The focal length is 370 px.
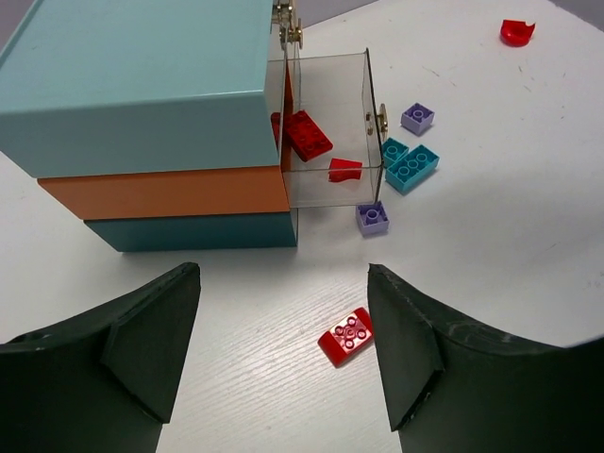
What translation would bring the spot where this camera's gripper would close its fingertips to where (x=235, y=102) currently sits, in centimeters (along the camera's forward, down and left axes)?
(10.8, -10.5, 3.6)

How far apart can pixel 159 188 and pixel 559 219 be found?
0.449m

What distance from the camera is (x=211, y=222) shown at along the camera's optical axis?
0.399 meters

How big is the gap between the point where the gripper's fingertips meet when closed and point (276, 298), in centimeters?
28.0

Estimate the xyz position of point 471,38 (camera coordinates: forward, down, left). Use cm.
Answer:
(61.5, -32.2, -29.6)

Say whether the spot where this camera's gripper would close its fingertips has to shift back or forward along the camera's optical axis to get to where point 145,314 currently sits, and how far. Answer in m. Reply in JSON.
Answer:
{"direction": "back", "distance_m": 0.052}

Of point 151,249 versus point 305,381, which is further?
point 151,249

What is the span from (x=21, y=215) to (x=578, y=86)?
829 millimetres

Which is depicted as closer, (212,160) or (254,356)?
(212,160)

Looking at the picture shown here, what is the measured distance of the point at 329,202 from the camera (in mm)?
367

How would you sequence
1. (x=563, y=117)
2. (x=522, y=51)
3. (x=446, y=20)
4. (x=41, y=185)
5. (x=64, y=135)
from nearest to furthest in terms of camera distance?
1. (x=64, y=135)
2. (x=41, y=185)
3. (x=563, y=117)
4. (x=522, y=51)
5. (x=446, y=20)

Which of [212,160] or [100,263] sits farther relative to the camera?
[100,263]

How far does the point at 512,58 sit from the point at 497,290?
40.1 cm

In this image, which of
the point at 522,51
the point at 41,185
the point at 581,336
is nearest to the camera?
the point at 41,185

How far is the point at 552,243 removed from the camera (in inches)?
16.53

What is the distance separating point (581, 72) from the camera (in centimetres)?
54.8

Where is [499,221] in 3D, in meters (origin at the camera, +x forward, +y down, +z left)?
(0.440, -0.010, -0.245)

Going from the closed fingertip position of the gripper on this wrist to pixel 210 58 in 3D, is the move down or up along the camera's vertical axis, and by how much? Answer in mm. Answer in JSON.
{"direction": "up", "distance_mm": 145}

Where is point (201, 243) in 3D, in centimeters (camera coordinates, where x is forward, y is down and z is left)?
(44.3, 1.6, 11.1)

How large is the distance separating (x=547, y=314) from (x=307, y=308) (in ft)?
0.825

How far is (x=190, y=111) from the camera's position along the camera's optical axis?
0.265m

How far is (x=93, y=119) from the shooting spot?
0.273m

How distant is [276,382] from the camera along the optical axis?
37.7 centimetres

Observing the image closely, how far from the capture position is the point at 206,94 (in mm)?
255

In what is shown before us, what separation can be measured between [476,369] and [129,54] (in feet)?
1.063

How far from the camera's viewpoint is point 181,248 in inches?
18.02

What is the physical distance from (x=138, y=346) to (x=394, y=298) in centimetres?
7.2
